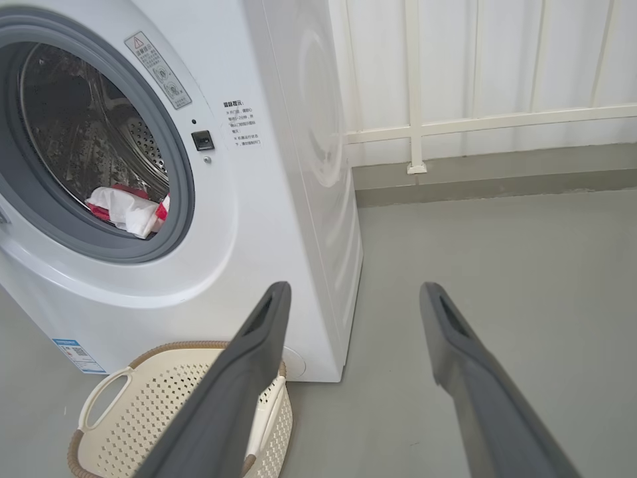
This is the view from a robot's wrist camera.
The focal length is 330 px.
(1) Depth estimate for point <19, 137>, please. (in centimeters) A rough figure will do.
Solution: approximately 55 cm
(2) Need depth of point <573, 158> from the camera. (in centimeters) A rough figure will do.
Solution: approximately 117 cm
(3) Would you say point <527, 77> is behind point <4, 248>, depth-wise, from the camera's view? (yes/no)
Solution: yes
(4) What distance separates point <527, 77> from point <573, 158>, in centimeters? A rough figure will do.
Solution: approximately 35 cm
